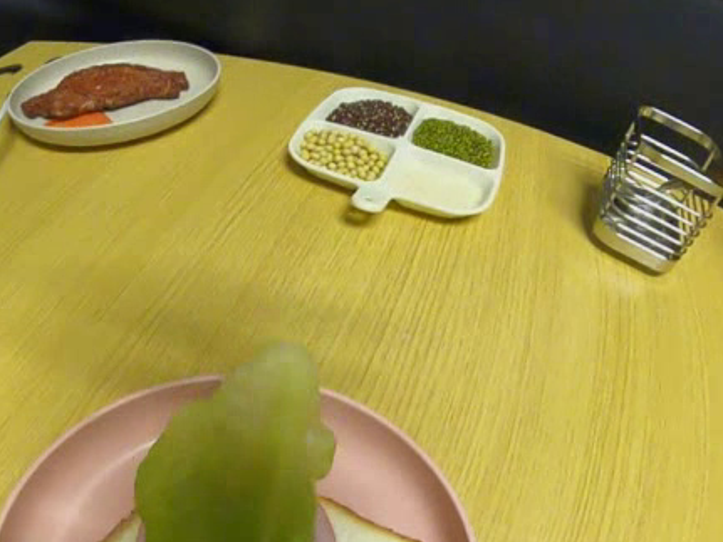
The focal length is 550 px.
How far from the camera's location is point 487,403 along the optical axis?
0.923 ft

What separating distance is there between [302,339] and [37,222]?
0.222 m

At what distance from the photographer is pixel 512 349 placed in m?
0.312

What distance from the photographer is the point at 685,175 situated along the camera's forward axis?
33.0cm

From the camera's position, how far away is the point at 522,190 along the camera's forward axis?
1.441ft

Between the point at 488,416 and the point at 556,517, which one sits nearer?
the point at 556,517

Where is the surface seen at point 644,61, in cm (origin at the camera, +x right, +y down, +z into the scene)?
(30.7, -25.6, 48.0)

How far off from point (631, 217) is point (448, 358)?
0.673 ft

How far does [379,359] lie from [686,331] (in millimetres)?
236

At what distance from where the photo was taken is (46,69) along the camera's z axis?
0.473 m

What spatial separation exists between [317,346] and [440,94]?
0.413m

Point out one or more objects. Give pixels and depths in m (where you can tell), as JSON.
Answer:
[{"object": "wire rack", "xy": [655, 192]}, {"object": "pink plate", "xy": [59, 499], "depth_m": 0.188}, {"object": "round wooden table", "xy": [596, 390], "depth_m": 0.298}, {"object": "pale green lettuce leaf", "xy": [235, 465]}]

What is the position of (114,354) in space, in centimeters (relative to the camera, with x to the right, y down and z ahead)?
(-13.1, 5.0, 27.0)

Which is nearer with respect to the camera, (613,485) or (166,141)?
(613,485)

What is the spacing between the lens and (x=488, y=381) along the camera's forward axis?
293 millimetres

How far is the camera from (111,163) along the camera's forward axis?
40.6 cm

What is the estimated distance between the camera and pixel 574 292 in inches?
14.07

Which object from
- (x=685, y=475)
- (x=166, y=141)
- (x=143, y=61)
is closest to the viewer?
(x=685, y=475)
